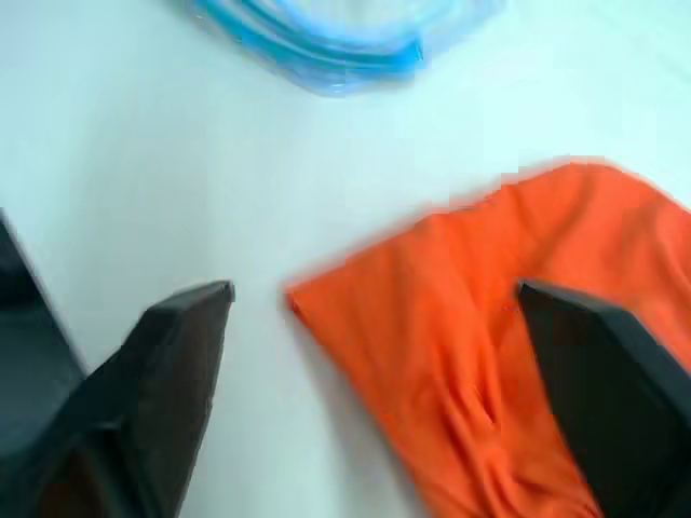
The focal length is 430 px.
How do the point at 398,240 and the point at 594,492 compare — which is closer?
the point at 594,492

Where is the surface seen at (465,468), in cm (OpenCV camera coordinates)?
(4.3, 7.2, 14.4)

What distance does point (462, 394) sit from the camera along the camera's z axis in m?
0.152

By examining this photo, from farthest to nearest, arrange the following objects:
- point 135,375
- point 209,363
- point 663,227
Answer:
1. point 663,227
2. point 209,363
3. point 135,375

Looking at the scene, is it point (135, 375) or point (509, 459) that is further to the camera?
point (509, 459)

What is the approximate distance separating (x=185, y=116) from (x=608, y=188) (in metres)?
0.227

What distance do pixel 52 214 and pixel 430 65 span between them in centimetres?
22.0

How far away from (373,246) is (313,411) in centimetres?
7.5

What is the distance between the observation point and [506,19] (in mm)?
305

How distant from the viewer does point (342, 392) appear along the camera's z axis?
15.8 centimetres

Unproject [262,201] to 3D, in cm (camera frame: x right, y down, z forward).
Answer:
(-3.5, -2.6, 19.5)

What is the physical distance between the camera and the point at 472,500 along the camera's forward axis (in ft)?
0.463

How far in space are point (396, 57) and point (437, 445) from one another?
21.6 cm

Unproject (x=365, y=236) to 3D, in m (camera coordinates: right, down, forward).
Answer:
(0.011, -0.010, 0.193)

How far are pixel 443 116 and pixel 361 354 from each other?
0.501 feet

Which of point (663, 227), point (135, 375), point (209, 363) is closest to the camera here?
point (135, 375)

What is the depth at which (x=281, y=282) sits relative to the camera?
17.6 centimetres

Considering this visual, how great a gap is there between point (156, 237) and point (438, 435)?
0.135 meters

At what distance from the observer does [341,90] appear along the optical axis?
238 mm

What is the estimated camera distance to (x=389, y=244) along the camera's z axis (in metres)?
0.188

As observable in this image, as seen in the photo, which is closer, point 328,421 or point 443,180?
point 328,421

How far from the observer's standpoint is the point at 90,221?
0.578ft

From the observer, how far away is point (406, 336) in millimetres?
163
